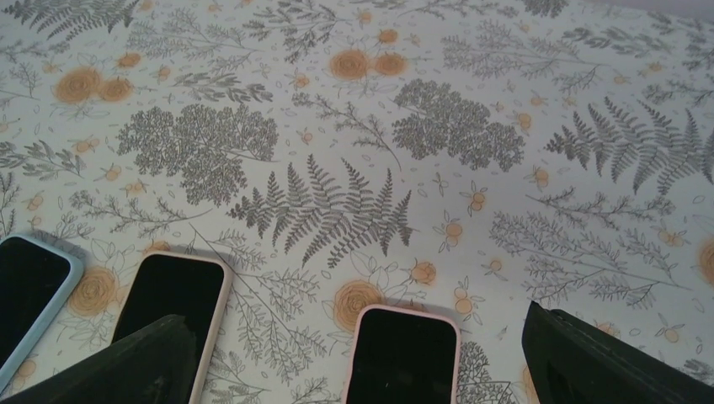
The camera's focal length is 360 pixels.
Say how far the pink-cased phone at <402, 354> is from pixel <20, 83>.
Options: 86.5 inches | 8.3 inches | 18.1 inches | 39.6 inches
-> 18.1 inches
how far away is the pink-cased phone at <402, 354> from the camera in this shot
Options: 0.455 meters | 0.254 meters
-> 0.254 meters
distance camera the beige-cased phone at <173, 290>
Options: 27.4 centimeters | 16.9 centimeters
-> 27.4 centimeters
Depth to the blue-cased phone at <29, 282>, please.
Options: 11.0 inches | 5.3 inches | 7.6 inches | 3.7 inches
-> 11.0 inches
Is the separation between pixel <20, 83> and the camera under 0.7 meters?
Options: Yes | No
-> Yes
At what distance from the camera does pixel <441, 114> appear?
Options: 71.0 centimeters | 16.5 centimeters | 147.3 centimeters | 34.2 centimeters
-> 34.2 centimeters
